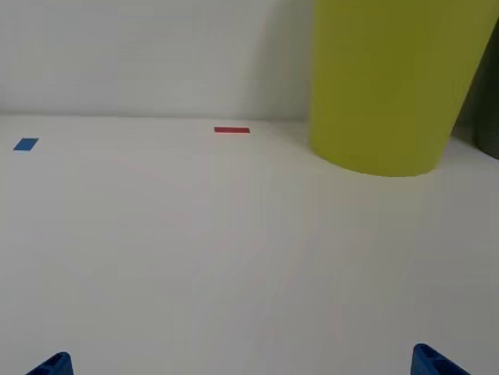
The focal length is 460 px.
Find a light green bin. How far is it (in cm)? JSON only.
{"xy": [401, 49], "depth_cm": 42.7}
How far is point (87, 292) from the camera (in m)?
0.309
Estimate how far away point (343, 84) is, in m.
0.472
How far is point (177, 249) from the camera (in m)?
0.359
